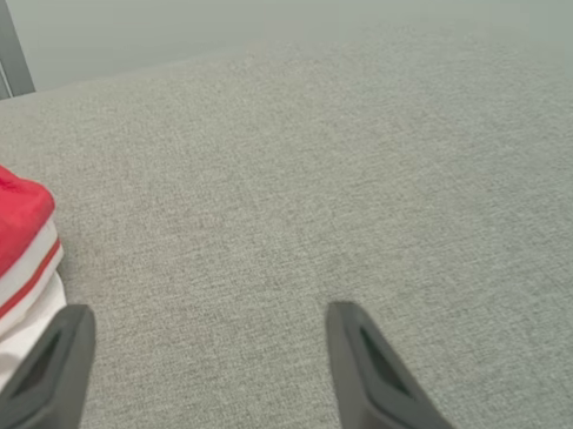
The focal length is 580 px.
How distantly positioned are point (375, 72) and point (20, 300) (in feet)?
0.937

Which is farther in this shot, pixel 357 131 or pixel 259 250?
pixel 357 131

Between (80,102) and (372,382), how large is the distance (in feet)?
1.177

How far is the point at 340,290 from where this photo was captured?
0.233m

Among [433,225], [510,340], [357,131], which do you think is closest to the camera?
[510,340]

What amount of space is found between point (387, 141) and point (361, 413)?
0.248 metres

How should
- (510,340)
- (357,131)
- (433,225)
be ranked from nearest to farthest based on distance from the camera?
(510,340)
(433,225)
(357,131)

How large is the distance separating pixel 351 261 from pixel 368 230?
0.021m

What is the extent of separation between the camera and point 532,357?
0.210 meters

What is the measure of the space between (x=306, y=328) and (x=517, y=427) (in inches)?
2.93

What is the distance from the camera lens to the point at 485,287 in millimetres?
236

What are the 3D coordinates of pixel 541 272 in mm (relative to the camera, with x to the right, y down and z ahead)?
(98, 23, 243)

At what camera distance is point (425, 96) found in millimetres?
369

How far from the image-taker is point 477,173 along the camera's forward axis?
0.981ft

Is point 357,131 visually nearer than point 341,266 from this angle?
No

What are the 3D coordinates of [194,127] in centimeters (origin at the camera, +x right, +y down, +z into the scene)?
(-5.5, -5.1, 34.6)

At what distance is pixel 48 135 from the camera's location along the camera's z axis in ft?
1.146

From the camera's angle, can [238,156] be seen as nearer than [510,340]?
No

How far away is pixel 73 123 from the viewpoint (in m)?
0.360

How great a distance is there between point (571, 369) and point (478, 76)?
228 millimetres

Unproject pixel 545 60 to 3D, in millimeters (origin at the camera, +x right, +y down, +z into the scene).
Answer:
(159, -95, 403)

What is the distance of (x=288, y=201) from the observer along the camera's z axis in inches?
11.05

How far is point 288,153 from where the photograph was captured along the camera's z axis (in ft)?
1.036
